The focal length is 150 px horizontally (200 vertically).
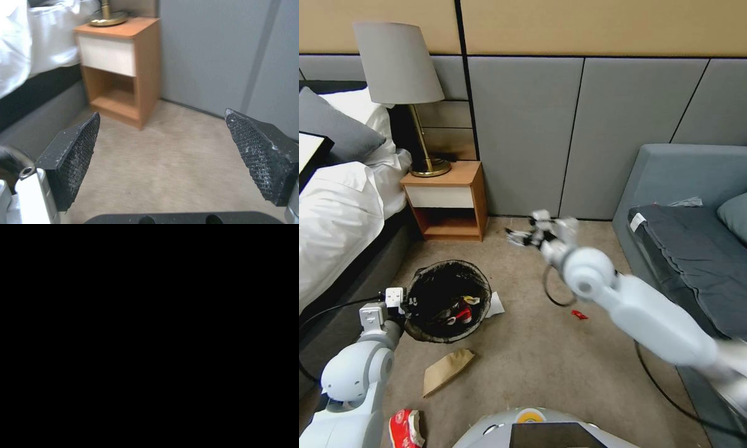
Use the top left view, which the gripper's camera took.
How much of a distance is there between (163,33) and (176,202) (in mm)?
635

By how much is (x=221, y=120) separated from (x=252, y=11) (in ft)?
1.567

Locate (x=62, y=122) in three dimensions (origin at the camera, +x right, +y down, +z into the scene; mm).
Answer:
(-592, 58, 1006)

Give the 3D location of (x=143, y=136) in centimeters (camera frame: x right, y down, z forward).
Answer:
(-3.8, 11.1, 87.1)

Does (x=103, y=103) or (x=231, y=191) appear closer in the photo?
(x=231, y=191)

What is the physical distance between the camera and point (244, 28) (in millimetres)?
655

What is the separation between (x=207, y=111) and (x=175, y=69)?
0.272m

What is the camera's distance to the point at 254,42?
657 mm

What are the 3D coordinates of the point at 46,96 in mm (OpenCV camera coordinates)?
(-609, -65, 873)

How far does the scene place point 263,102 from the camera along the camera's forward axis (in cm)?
73.6

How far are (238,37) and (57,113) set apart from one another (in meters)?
1.063

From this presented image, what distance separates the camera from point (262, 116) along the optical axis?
0.773 metres

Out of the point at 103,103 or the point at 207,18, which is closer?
the point at 207,18

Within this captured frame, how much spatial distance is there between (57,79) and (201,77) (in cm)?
84.9

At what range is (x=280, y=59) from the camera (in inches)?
25.18

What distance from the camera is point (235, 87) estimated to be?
0.769 meters

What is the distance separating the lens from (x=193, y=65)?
0.820 metres

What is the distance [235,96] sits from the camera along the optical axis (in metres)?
0.789

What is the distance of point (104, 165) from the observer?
2.422 feet

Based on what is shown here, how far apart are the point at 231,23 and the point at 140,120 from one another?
582mm

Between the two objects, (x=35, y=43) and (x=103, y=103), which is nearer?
(x=35, y=43)
